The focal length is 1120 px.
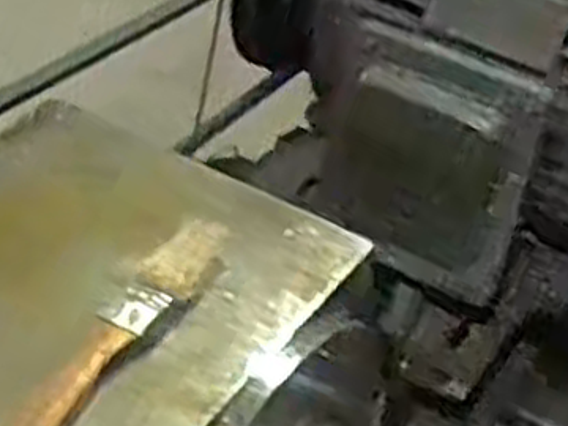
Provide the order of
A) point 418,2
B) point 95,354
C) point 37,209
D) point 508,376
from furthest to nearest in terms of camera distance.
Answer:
point 508,376
point 418,2
point 37,209
point 95,354

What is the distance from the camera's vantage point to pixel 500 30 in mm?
637

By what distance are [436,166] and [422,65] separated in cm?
5.6

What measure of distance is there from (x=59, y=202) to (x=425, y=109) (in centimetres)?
20.6

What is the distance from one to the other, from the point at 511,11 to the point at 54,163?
0.283m

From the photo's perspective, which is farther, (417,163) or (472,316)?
(472,316)

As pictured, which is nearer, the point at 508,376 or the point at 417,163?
the point at 417,163

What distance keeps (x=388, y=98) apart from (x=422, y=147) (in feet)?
0.106

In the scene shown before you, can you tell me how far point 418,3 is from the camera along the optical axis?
0.669m

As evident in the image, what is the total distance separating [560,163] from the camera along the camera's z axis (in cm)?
61.7

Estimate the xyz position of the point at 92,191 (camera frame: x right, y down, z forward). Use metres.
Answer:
(-0.088, -0.010, 0.521)

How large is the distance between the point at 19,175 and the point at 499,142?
0.815 feet

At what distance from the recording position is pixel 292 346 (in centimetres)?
40.5

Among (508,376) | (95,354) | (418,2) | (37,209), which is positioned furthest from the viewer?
(508,376)

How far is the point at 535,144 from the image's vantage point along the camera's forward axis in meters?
0.591

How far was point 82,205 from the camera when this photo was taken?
1.706ft

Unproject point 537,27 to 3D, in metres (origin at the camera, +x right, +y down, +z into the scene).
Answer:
(0.143, -0.104, 0.631)

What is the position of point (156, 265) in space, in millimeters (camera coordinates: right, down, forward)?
(-47, 20, 417)

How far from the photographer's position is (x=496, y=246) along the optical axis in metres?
0.622

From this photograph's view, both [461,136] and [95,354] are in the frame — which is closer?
[95,354]

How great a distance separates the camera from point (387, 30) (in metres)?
0.633

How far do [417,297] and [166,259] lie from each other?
1.018 ft

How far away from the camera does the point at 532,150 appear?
59.2 cm
